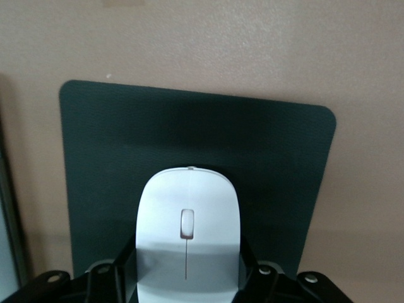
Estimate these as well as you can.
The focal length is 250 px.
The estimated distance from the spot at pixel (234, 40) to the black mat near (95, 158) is 11 centimeters.
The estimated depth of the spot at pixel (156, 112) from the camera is 14 centimeters.
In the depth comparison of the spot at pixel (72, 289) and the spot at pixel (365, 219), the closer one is the spot at pixel (72, 289).
